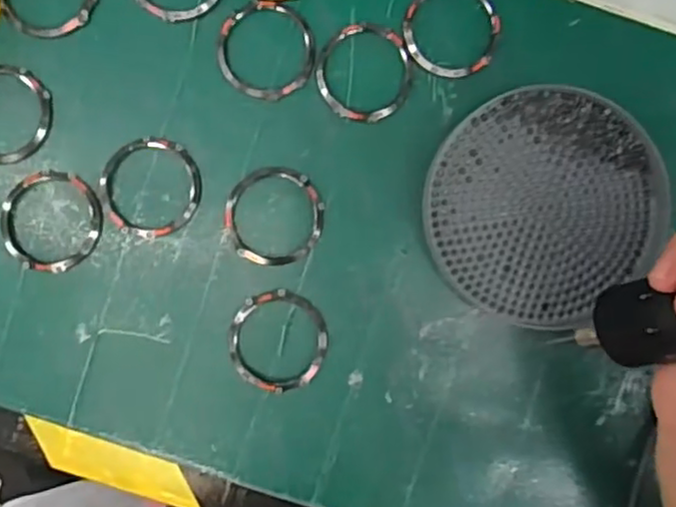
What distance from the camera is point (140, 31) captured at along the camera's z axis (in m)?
0.319

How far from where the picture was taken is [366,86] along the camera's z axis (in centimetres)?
32.5

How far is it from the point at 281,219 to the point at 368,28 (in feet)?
0.343

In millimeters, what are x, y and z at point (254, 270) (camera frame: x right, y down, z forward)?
(-41, 8, 325)

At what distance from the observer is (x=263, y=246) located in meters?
0.325

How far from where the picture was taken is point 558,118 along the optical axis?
32.0 centimetres

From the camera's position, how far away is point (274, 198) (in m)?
0.324

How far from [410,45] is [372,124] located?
44 mm

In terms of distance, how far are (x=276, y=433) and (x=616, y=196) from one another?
204 mm

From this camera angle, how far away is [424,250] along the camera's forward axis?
0.327m

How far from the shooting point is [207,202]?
0.323 metres

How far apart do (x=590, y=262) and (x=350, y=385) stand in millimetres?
132

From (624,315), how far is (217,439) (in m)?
0.194

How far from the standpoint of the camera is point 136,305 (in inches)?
12.72

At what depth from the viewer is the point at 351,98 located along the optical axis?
0.324 meters

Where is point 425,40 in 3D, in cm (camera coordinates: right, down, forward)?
(4.4, -10.6, 32.5)

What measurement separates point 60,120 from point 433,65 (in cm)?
18.5

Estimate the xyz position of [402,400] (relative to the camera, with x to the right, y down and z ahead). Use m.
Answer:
(0.032, 0.072, 0.328)
